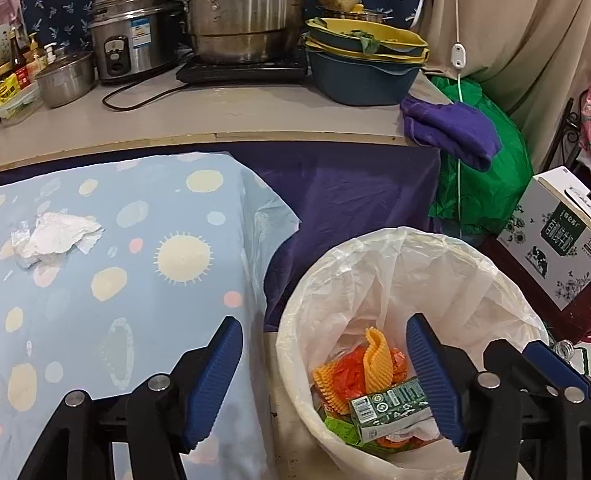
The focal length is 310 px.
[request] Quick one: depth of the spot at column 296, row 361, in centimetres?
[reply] around 23.4 cm
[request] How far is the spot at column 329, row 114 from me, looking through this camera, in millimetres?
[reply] around 506 mm
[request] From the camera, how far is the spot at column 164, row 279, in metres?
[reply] around 0.305 m
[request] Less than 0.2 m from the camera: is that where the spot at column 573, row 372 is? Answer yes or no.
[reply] yes
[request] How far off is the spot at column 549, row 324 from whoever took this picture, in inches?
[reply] around 22.1 in
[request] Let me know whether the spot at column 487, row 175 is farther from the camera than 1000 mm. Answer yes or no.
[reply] no
